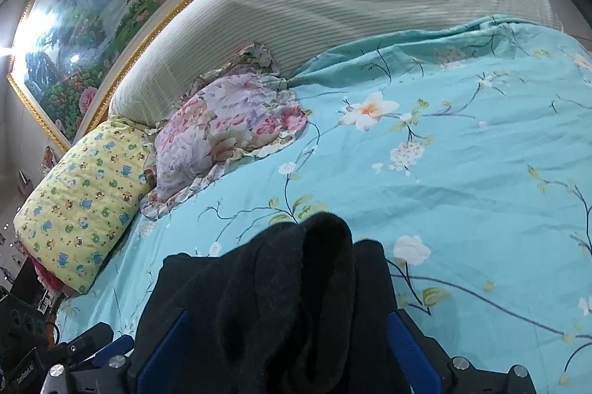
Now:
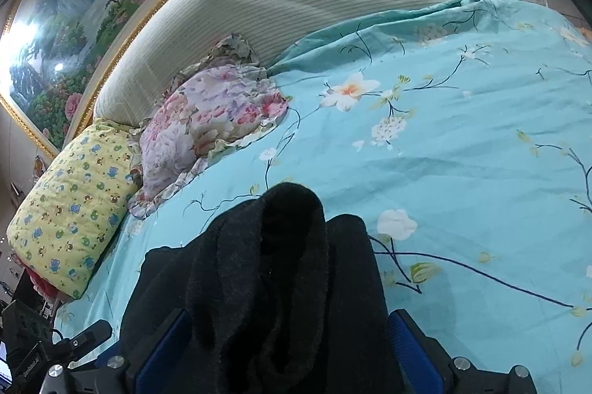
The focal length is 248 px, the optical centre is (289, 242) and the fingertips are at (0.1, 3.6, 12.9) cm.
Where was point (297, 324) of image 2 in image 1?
[323, 340]
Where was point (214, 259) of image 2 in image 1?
[252, 279]
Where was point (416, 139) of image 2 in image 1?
[433, 167]
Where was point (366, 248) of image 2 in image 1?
[385, 273]
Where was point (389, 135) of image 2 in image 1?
[407, 161]
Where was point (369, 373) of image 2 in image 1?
[383, 385]
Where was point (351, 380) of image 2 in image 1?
[367, 390]
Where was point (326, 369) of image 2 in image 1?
[345, 380]
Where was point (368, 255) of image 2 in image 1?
[386, 279]
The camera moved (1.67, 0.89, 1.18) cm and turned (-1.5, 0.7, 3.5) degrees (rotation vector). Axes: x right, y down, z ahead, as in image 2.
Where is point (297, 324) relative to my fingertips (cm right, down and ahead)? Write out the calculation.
Same point in image 1: (323, 340)
Lens distortion: too large to triangulate
Depth by eye ≈ 12.0 cm
Right of the camera = (x - centre x) * depth / focal length = (297 - 289) * 12.0 / 248 = 0.4 cm
Down from the camera = (y - centre y) * depth / focal length = (324 - 242) * 12.0 / 248 = 4.0 cm
Offset = (right, down, depth) - fingertips = (0.4, 4.0, 12.0) - (0.1, 3.6, 12.9) = (0.3, 0.4, -0.9) cm
Between the fingers? yes
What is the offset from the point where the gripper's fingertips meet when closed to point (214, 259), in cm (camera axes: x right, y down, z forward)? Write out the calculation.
Same point in image 1: (252, 279)
Lens distortion: small
With the camera's turn undone = (252, 279) rotated by (1.5, -0.7, -3.5) degrees = (251, 275)
Shift in x = 251 - 214 = 37 px
Pixels from centre = 251 - 289 = -38 px
Depth = (focal length * move right - pixels from centre * move ahead) / shift = (248 * 1.67 - (-38) * 1.18) / 37 = (414.16 - (-44.84)) / 37 = 459 / 37 = 12.4 cm
Right of the camera ≈ -3.9 cm
Down from the camera ≈ 0.9 cm
Offset = (right, down, depth) - fingertips = (-3.9, 0.9, 12.4) - (0.1, 3.6, 12.9) = (-4.0, -2.7, -0.5) cm
Between the fingers? no
